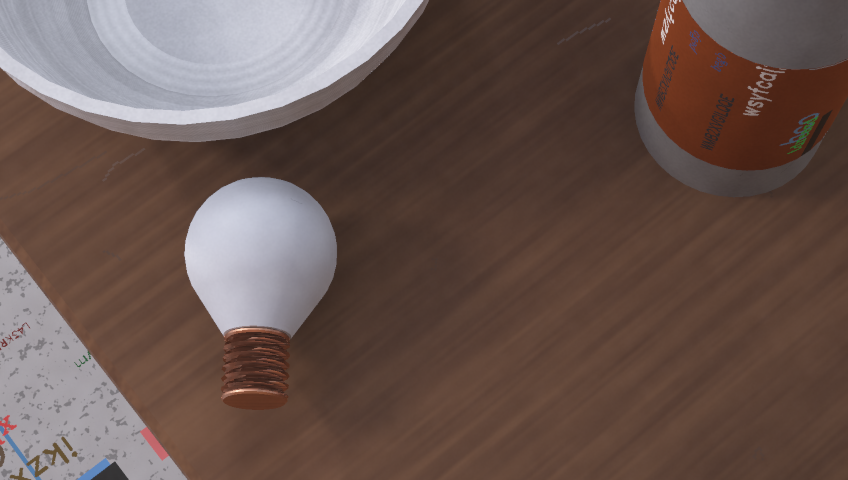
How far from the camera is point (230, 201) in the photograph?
315 millimetres

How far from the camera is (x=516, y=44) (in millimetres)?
361

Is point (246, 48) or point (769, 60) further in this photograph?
point (246, 48)

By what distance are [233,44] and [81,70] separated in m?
0.036

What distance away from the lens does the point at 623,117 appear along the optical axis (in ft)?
1.163

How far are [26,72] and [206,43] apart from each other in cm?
5.8

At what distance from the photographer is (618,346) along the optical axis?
1.097 ft

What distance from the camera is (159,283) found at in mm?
340

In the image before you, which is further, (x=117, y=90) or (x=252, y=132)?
(x=117, y=90)

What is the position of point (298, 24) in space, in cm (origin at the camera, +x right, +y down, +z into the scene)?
(-2.9, -5.0, 35.9)

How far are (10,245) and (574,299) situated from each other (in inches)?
4.98

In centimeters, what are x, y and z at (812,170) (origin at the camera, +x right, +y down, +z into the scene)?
(8.8, -1.6, 34.9)

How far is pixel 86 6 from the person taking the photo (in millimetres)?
359

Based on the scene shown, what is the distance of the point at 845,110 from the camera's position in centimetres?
35.5

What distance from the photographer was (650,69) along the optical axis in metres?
0.330
